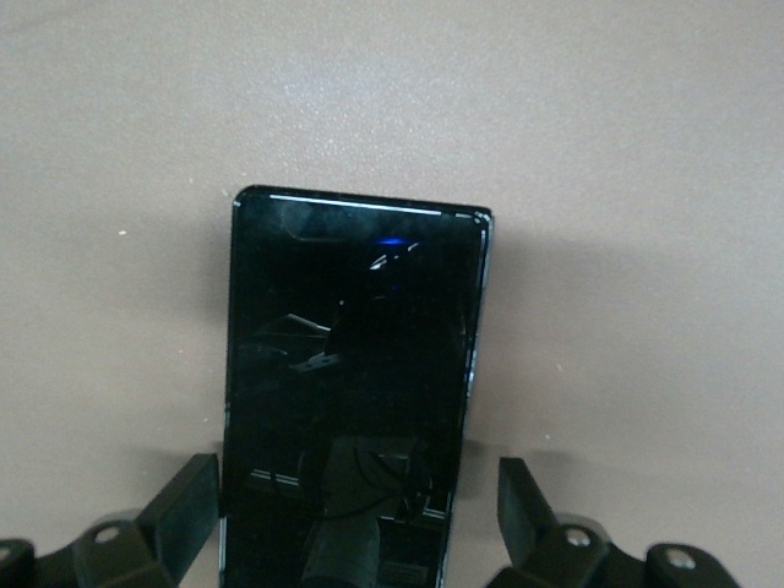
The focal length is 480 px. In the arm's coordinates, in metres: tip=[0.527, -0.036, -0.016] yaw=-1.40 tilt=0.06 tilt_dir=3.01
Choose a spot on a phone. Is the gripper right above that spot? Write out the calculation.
Phone: pixel (355, 297)
Where the gripper would land: (363, 468)
Offset right in the image ≈ 0.001 m
Offset up in the image ≈ 0.065 m
Image right, in the arm's axes = (cos(yaw), sin(yaw)) = (cos(-1.40), sin(-1.40)) = (0.170, -0.985)
Image up, in the arm's axes = (-sin(yaw), cos(yaw)) = (0.985, 0.170)
Move = offset right * image right + offset up * image up = 0.001 * (0.170, -0.985) + 0.065 * (0.985, 0.170) = (0.064, 0.010) m
New position = tip + move = (0.527, -0.036) + (0.064, 0.010) = (0.591, -0.026) m
Length of the move = sqrt(0.064^2 + 0.010^2) = 0.065 m
Lined up (within 0.02 m)? 0.065 >= 0.02, so no
